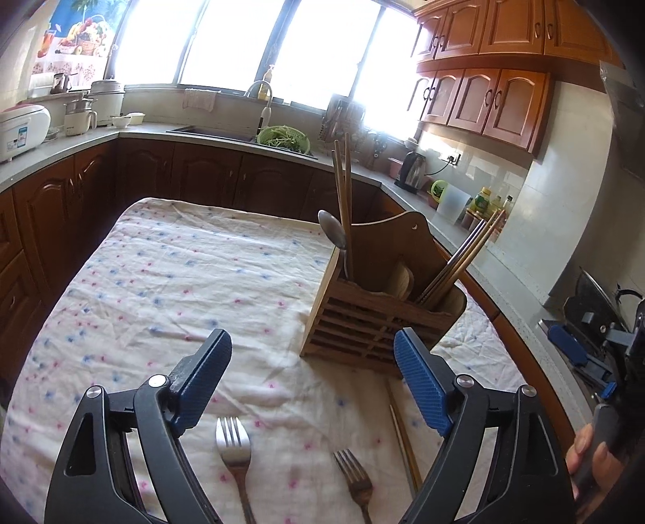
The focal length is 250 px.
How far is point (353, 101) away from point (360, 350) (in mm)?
1555

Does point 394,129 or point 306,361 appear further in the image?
point 394,129

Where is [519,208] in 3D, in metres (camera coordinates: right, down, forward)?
(0.829, -0.223, 0.710)

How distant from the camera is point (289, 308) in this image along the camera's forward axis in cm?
33.6

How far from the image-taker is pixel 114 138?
0.823 m

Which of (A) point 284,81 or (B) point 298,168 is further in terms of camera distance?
(A) point 284,81

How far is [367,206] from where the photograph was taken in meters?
1.276

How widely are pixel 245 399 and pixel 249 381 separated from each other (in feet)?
0.070

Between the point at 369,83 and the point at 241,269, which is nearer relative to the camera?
the point at 241,269

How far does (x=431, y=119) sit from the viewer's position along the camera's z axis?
3.972ft

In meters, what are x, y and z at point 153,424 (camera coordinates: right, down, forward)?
(-0.044, 0.045, 0.049)

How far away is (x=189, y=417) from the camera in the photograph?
6.4 centimetres

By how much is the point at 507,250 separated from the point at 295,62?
1763 mm

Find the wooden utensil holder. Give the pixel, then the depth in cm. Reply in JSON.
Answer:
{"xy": [375, 323], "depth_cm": 23.7}

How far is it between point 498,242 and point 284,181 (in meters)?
1.019

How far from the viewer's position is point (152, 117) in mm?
1246

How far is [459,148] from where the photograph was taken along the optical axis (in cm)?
131.9

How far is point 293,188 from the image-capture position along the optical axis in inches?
46.92

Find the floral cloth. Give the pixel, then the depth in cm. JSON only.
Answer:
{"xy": [182, 274], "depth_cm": 31.9}
